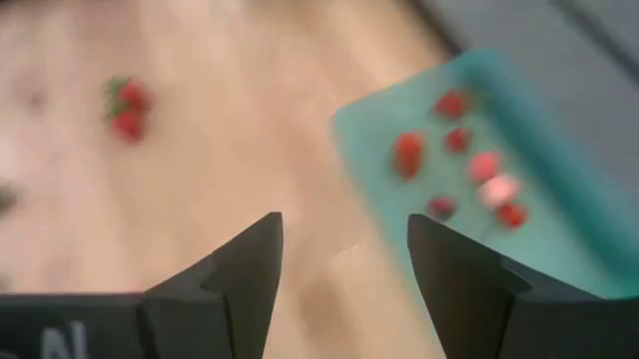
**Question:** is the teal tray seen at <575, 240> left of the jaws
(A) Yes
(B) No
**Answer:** B

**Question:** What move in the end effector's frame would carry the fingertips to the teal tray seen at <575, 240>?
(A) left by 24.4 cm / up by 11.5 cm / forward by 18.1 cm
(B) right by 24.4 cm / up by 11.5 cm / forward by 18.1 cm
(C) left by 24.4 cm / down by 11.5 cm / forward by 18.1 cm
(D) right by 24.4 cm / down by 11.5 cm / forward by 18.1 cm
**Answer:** D

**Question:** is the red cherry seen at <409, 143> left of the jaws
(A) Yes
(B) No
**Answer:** B

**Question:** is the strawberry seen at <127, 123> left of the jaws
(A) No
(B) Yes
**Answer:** B

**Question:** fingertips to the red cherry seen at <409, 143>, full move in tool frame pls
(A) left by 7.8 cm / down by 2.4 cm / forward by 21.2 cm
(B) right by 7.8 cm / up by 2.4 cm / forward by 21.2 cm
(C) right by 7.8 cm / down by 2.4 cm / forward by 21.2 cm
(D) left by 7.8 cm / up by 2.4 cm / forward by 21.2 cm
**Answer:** C

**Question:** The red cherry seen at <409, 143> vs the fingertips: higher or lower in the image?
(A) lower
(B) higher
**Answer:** B

